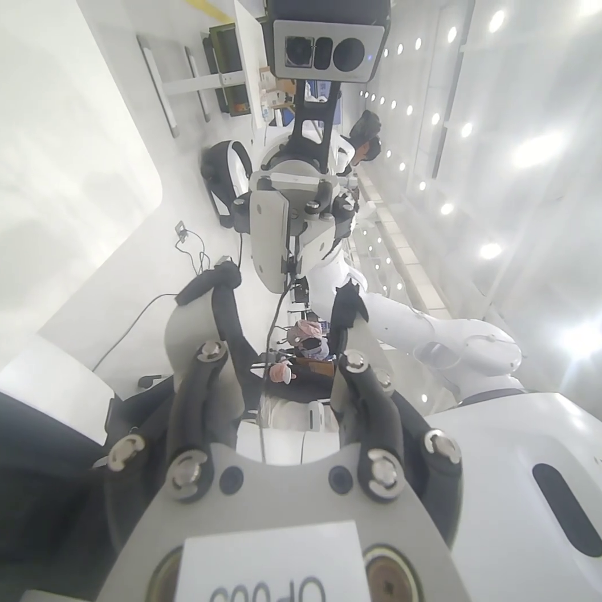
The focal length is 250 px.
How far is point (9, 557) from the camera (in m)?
0.44
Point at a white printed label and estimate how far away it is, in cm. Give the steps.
Pixel: (272, 565)
Edge pixels: (179, 561), (363, 561)
Size in pixels = 363 − 179 = 184 px
Real size ≈ 3.3 cm
Depth = focal length × real size ÷ size in pixels = 250 × 3.3 ÷ 184 = 4.5 cm
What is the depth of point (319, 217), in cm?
20.5
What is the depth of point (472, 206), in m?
4.58
